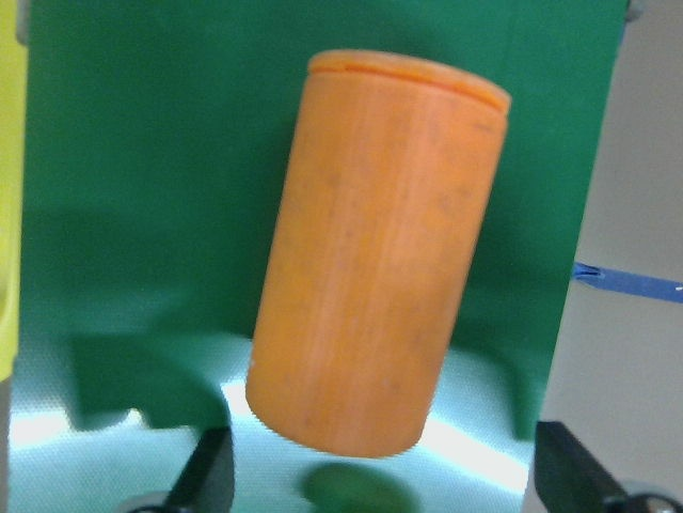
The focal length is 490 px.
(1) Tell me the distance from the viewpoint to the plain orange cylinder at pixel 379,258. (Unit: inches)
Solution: ~4.1 in
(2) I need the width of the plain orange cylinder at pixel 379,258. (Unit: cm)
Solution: ~4.6 cm
